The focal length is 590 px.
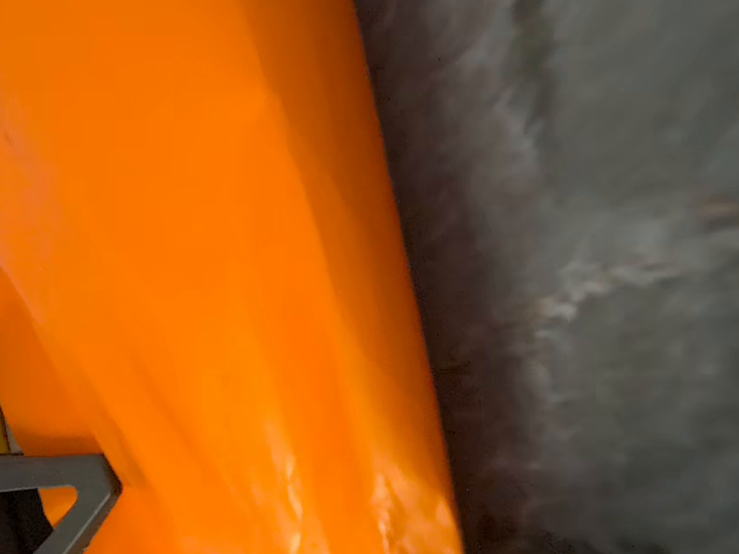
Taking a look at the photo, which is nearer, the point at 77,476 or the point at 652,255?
the point at 652,255

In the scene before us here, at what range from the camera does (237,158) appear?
0.249 feet

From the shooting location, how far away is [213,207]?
80 millimetres

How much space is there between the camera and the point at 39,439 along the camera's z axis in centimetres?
21.9

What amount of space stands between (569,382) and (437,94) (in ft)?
0.12

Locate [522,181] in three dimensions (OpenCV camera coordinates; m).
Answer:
(0.018, -0.010, 0.069)

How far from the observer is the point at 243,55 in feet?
0.24

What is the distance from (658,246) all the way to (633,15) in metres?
0.02

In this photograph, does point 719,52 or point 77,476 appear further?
point 77,476

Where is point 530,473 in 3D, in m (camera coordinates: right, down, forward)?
(0.021, 0.024, 0.073)

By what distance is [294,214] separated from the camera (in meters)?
0.07

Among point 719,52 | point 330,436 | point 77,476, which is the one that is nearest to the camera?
point 719,52

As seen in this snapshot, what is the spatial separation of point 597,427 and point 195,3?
6.5cm

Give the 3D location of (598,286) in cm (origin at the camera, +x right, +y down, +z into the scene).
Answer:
(2.5, 0.1, 6.3)

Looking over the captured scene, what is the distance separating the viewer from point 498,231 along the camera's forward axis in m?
0.07

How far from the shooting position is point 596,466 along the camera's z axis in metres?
0.07

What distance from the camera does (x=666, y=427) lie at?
58mm

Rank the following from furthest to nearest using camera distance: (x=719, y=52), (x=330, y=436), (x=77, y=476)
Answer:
(x=77, y=476) → (x=330, y=436) → (x=719, y=52)

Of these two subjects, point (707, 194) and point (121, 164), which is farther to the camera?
point (121, 164)

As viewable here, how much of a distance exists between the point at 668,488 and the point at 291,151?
5.5cm

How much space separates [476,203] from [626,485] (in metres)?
0.04

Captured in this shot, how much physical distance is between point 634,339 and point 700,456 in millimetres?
13

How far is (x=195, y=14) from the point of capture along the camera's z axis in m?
0.07
